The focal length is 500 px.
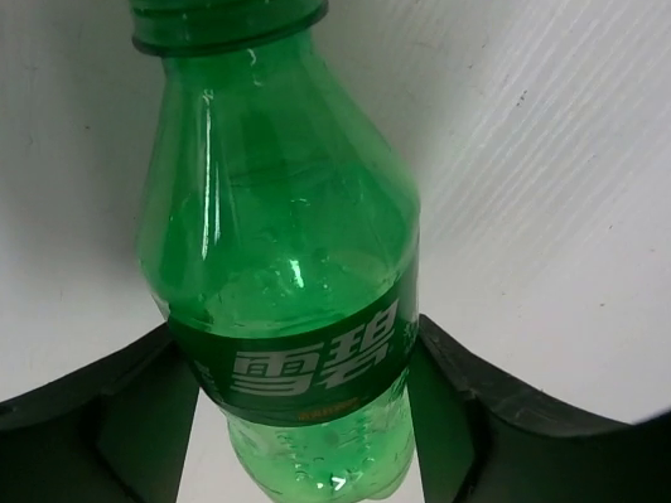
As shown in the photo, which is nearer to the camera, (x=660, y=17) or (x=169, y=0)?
(x=169, y=0)

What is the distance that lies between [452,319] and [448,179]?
0.211ft

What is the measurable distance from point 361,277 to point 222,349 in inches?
1.25

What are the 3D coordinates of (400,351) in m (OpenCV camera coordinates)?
(0.015, 0.024, 0.118)

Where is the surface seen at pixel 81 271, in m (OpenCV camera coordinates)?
(-0.076, 0.006, 0.145)

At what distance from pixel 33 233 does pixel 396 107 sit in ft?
0.34

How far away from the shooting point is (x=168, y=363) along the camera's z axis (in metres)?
0.11

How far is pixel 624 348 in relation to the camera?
219 mm

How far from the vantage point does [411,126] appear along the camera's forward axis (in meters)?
0.13

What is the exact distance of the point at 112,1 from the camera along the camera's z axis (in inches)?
3.96

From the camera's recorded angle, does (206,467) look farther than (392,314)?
Yes

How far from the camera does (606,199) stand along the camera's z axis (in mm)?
158

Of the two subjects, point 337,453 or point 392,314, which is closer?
point 392,314

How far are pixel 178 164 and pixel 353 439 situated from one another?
0.08 m

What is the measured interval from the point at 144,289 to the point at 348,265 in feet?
0.28

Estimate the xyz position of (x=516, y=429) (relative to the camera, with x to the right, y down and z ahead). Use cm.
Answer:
(2.3, 2.2, 6.2)

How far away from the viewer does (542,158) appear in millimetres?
143

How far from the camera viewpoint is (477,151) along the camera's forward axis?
139 mm

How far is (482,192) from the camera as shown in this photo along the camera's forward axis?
0.15 metres

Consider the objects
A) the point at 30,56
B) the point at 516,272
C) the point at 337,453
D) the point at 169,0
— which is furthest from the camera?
the point at 516,272

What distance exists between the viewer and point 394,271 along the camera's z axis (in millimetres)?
100

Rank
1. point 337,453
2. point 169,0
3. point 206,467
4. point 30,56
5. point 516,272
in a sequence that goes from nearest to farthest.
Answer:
point 169,0 → point 30,56 → point 337,453 → point 516,272 → point 206,467

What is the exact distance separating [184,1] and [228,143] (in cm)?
2.2
